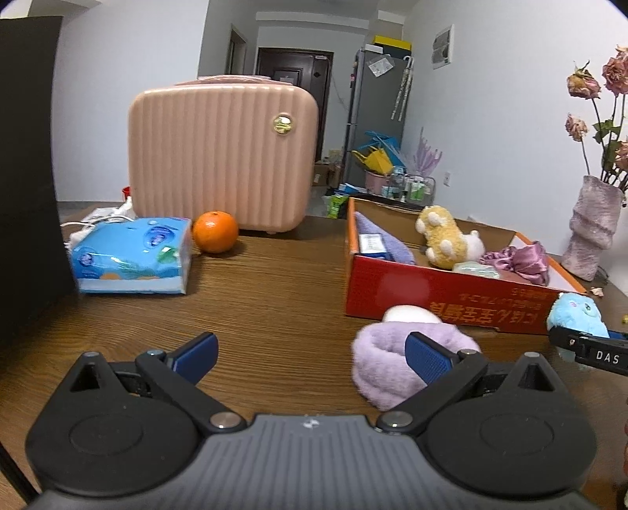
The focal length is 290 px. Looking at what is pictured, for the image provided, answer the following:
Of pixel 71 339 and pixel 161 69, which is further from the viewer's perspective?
pixel 161 69

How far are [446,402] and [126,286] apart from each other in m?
0.31

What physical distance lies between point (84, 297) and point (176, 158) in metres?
0.24

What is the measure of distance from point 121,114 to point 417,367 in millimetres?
3124

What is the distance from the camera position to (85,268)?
9.62 inches

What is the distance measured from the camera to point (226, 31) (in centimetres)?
234.2

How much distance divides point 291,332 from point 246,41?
13.932 feet

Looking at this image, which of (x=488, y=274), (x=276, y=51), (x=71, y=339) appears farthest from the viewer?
(x=276, y=51)

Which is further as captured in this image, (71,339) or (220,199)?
(220,199)

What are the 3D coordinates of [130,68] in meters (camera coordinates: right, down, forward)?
(-1.715, -1.830, 1.914)

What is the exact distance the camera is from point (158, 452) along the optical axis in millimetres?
43

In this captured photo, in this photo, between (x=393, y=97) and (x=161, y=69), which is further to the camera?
(x=393, y=97)

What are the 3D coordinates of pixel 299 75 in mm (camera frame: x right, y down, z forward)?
(-206, -2894, 3878)

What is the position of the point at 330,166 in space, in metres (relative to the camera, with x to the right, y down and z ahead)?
(0.258, -1.375, 4.046)

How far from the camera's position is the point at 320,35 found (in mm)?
3496

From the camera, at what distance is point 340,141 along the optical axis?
4.38 meters

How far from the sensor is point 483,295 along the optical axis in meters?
0.27

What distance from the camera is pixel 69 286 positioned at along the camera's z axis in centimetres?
26.2

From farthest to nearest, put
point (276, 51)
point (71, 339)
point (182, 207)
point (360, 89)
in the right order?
point (276, 51) → point (360, 89) → point (182, 207) → point (71, 339)

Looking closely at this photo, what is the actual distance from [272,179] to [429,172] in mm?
1953

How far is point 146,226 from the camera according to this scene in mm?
300

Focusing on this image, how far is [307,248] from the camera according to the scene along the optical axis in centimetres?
44.1

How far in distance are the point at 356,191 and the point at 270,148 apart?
2485 mm
